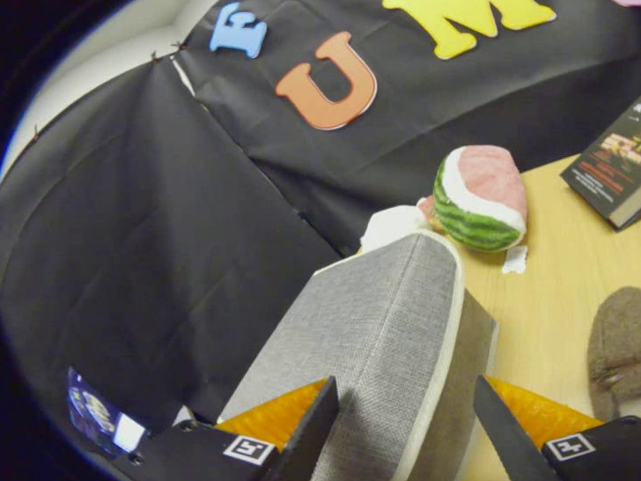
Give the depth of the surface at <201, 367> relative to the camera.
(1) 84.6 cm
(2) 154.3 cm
(1)
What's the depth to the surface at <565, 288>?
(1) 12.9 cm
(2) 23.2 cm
(2)
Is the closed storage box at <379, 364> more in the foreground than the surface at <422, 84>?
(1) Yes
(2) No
(1)
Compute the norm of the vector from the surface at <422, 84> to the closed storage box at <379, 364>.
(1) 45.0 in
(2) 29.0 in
(2)
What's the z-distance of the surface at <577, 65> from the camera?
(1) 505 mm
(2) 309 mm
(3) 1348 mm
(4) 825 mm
(2)
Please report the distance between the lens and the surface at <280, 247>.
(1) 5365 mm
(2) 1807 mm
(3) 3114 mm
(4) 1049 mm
(4)
